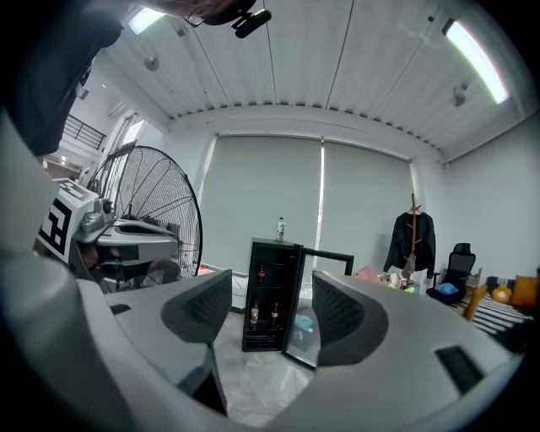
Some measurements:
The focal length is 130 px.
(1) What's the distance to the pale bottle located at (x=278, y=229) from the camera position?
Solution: 1258 millimeters
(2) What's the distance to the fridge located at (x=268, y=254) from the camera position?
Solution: 1121 millimeters
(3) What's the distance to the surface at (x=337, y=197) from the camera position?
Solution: 1825 millimeters
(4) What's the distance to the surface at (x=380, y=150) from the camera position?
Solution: 1757 millimeters
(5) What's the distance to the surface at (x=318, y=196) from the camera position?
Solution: 1866 millimeters
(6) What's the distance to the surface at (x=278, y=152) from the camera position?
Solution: 2047 millimeters
